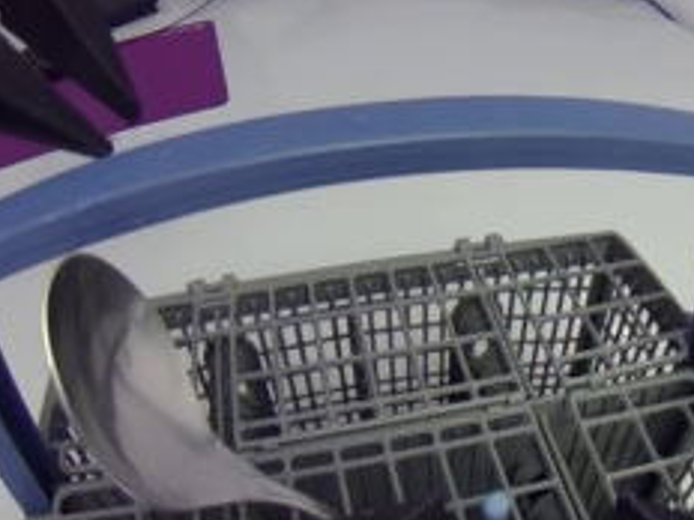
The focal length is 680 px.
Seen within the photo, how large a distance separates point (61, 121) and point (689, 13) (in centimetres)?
79.4

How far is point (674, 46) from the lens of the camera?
70.4 centimetres

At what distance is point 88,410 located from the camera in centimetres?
11.4

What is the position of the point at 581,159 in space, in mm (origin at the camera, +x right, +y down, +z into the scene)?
(46, -21, 130)

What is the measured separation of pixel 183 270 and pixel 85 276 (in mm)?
325

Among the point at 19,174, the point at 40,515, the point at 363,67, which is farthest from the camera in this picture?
the point at 363,67

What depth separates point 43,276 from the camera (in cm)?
45.6

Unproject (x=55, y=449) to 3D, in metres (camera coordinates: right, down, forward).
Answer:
(-0.094, 0.054, 0.194)

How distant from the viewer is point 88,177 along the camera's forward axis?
127mm

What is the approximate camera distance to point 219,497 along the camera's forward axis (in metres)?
0.141

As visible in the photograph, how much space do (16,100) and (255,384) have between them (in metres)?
0.120

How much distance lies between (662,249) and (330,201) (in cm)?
23.5

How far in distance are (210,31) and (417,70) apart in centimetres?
27.7

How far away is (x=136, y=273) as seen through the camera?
0.446 m

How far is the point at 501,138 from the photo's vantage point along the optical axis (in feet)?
0.410

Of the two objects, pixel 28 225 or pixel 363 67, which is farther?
pixel 363 67

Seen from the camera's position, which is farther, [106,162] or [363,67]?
[363,67]

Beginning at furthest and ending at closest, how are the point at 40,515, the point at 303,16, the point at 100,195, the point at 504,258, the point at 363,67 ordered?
the point at 303,16, the point at 363,67, the point at 504,258, the point at 40,515, the point at 100,195

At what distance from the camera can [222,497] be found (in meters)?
0.142

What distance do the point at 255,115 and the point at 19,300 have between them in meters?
0.265

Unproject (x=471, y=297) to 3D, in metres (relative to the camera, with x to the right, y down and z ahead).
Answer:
(0.043, 0.013, 0.234)

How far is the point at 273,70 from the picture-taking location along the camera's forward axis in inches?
26.43

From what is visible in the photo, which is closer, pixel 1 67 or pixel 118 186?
pixel 118 186
